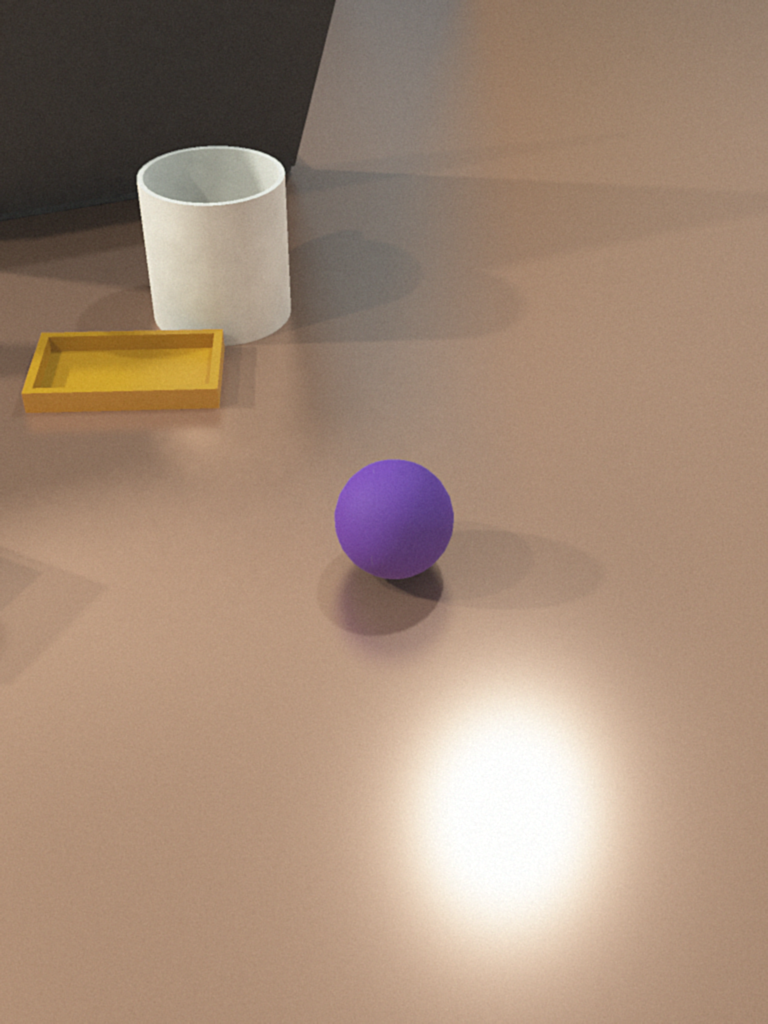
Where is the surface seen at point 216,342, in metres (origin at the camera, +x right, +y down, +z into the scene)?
(-0.102, -0.103, 0.709)

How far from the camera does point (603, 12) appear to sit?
1292mm

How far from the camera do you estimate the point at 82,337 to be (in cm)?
71.4

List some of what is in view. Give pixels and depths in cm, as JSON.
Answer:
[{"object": "tray", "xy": [125, 371], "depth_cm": 70.2}, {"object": "ball", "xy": [394, 519], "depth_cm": 52.7}]

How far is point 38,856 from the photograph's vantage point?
1.448 ft

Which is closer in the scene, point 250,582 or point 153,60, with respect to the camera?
point 250,582

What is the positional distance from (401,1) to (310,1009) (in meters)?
1.185

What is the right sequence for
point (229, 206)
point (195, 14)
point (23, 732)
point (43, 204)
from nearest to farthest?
point (23, 732), point (229, 206), point (195, 14), point (43, 204)

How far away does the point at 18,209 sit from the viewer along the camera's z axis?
2.833 ft

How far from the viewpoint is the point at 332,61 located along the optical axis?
115.5 cm

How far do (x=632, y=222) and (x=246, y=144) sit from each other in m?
0.297

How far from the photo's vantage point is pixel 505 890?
43.2 cm

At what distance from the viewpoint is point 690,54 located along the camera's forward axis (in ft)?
3.880

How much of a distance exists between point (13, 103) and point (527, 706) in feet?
1.734

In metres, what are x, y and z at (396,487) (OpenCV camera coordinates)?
(0.006, -0.011, 0.531)

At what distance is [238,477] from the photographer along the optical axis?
62.6 centimetres

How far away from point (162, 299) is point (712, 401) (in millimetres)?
340

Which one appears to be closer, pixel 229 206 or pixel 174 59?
pixel 229 206
